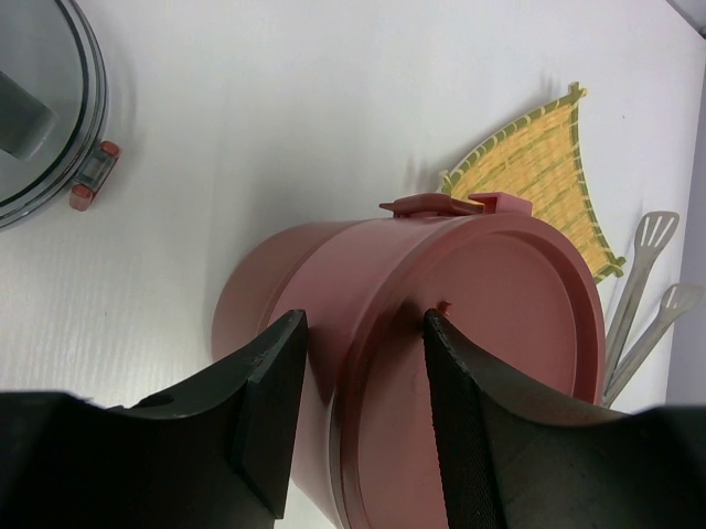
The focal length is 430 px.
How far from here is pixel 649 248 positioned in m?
0.542

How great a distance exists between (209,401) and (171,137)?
21.3 centimetres

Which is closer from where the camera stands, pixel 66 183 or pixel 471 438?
pixel 471 438

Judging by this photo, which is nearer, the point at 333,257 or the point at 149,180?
the point at 333,257

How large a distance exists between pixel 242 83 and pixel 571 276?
0.217 meters

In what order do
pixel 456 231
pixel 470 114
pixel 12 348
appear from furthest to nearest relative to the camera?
pixel 470 114 > pixel 12 348 > pixel 456 231

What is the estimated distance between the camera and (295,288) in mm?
171

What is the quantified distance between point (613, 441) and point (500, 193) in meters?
0.139

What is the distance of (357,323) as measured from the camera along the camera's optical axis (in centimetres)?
12.9

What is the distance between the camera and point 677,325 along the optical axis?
2.195 feet

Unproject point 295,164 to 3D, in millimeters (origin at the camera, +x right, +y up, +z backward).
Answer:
(-42, 67, -287)

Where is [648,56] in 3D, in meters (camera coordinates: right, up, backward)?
(0.368, 0.265, -0.542)

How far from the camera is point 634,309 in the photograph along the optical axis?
20.70 inches

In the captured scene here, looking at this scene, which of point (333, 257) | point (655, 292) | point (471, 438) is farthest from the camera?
point (655, 292)

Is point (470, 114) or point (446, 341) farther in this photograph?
point (470, 114)

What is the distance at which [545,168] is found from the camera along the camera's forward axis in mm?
429

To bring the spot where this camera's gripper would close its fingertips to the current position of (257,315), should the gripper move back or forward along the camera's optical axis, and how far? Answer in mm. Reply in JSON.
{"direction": "forward", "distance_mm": 61}

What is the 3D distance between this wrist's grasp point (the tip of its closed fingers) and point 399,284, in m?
0.025

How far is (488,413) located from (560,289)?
139 mm

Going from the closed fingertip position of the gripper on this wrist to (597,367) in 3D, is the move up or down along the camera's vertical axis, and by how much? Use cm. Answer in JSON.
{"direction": "down", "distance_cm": 2.8}

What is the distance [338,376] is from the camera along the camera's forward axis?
0.418ft

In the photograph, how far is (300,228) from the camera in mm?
271

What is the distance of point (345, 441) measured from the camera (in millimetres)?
127

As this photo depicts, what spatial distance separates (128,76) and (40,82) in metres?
0.056

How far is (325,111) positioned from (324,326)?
200mm

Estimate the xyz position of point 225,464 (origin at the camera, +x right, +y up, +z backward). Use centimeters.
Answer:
(-2.1, -3.2, -6.9)

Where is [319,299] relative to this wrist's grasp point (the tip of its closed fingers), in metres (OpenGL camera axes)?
(-0.015, 0.007, -0.003)
